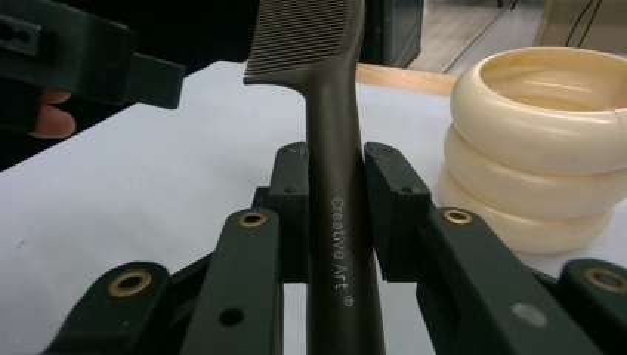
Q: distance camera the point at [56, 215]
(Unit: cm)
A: 29.1 cm
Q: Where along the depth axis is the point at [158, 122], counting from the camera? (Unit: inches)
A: 15.9 in
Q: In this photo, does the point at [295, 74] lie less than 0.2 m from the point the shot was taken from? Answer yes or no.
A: yes
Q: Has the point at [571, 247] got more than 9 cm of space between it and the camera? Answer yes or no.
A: yes
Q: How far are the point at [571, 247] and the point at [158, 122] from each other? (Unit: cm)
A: 42.3 cm
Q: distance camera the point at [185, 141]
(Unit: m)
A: 0.361 m
